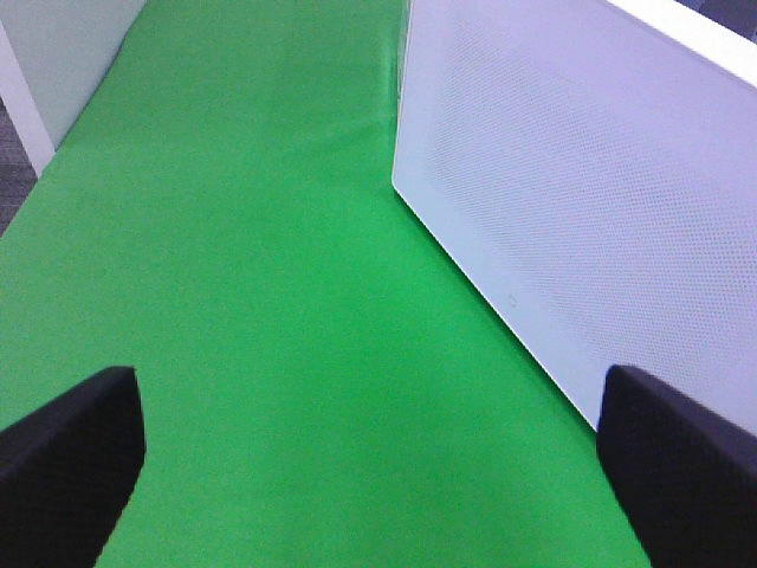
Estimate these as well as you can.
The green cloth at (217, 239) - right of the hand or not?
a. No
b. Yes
a
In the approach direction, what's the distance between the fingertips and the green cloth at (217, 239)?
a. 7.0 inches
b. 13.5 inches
b
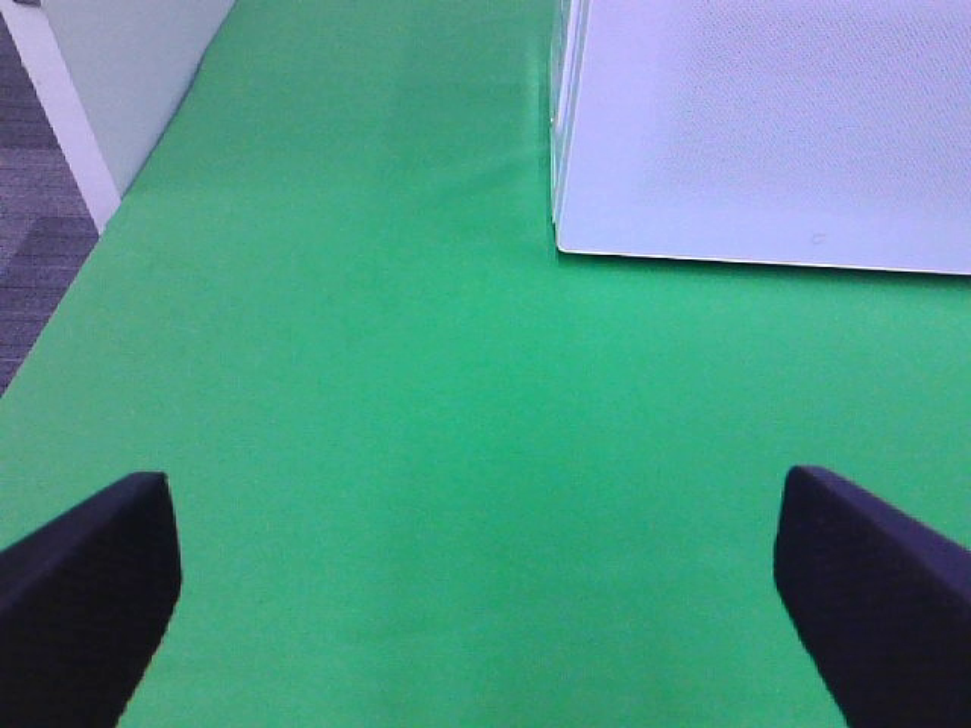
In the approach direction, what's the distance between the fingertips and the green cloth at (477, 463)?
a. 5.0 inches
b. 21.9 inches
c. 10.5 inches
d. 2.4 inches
c
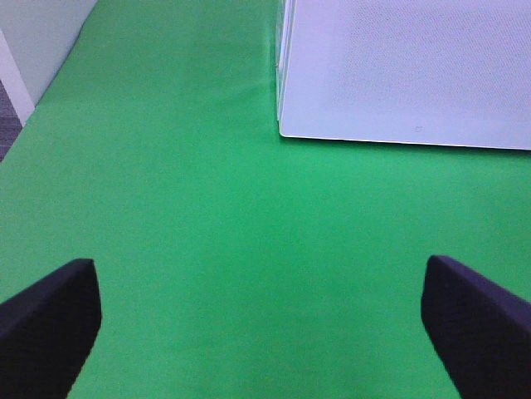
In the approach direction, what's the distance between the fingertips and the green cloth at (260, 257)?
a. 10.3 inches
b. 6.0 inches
a
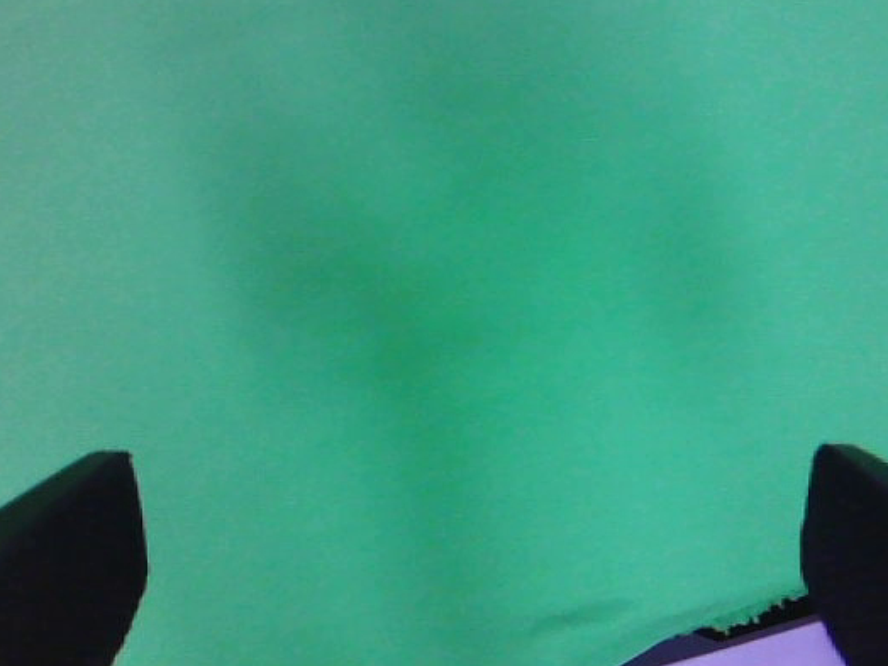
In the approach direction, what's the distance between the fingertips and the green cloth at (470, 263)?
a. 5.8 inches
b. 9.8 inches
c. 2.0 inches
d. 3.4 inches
a
